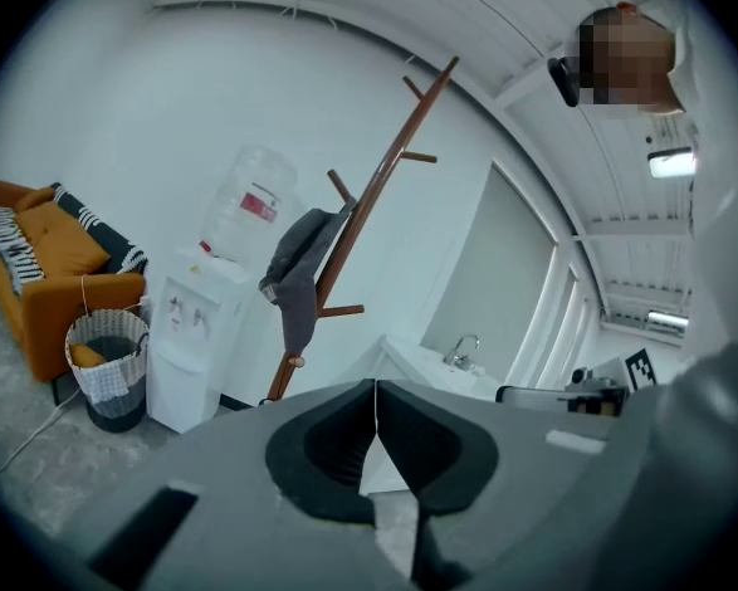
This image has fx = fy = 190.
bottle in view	Y
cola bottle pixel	not in view
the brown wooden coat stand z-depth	345 mm
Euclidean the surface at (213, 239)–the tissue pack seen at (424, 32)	tissue pack not visible
